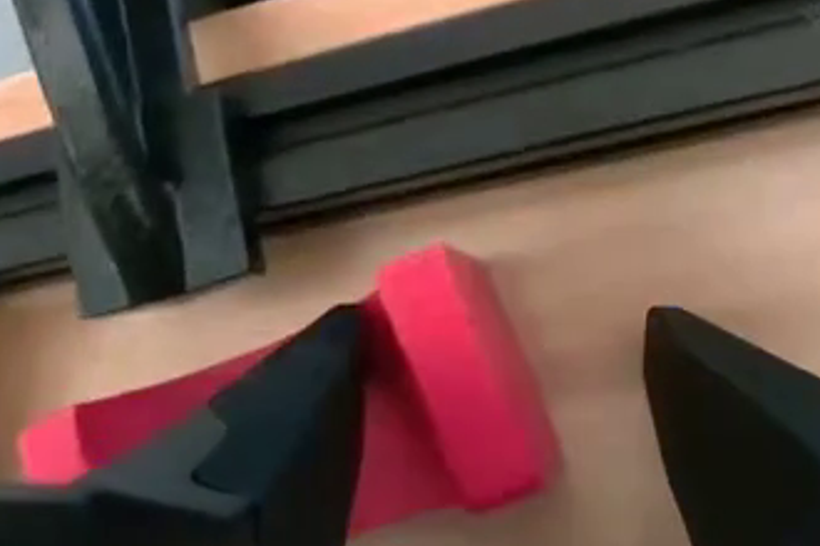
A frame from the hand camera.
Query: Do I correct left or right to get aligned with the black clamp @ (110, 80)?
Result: From what I can see, left.
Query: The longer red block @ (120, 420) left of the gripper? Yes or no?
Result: Yes
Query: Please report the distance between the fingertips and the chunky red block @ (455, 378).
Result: My estimate: 23 millimetres.
